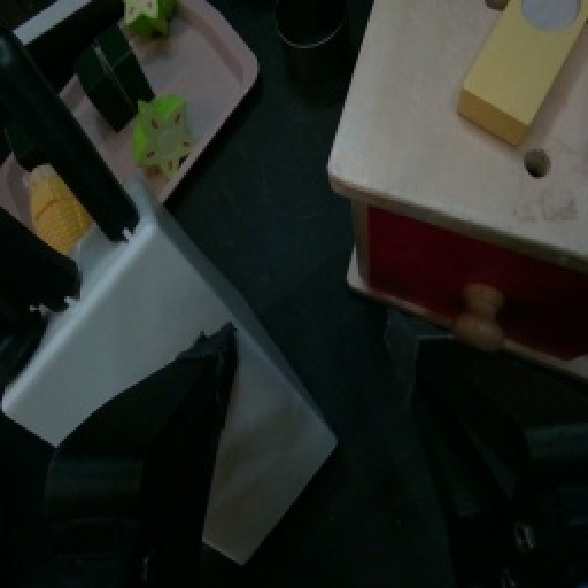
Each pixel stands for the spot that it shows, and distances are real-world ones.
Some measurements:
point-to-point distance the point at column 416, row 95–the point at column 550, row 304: 8.7 centimeters.
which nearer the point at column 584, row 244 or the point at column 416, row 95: The point at column 584, row 244.
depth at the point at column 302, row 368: 23.5 centimeters.
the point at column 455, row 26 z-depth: 14.6 centimeters.
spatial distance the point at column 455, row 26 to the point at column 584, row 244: 8.1 centimeters.
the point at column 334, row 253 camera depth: 25.0 centimeters.
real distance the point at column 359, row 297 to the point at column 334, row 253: 2.9 centimeters.
